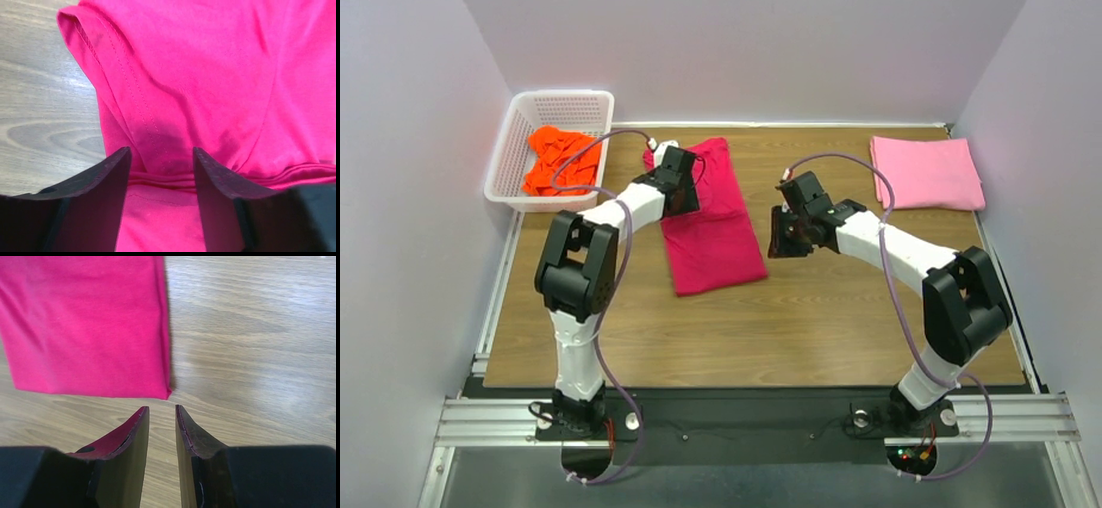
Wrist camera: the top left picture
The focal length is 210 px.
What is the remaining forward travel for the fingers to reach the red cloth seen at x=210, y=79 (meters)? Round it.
Roughly 0.05 m.
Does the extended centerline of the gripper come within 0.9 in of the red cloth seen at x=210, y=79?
No.
